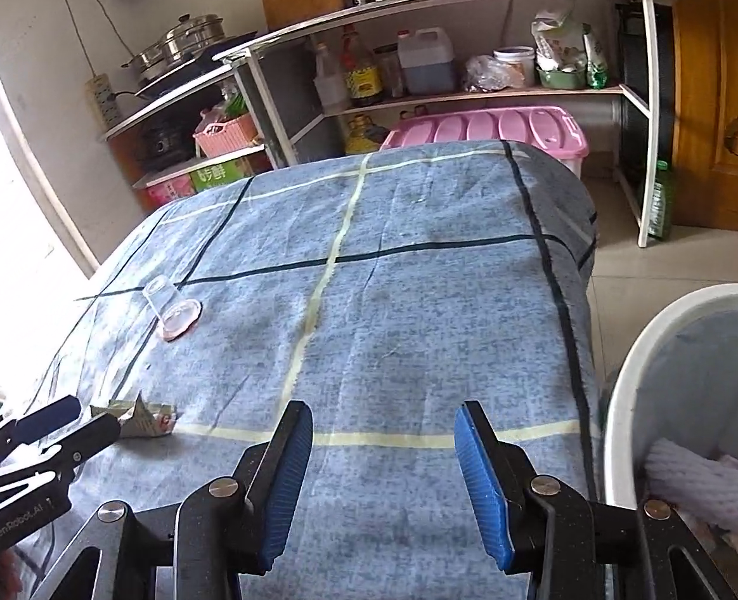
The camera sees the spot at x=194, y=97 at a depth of 1.117 m.
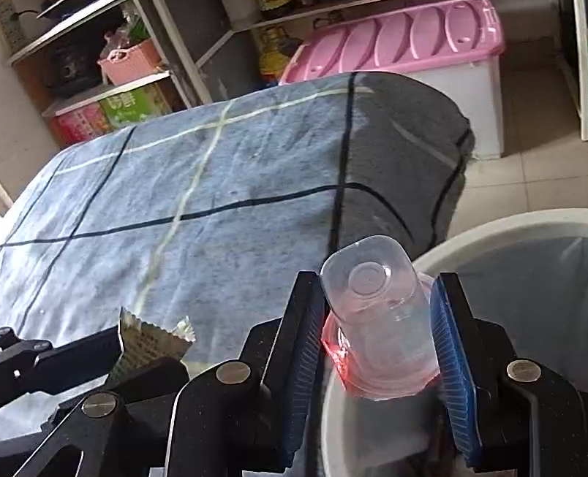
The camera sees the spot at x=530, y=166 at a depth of 0.966 m.
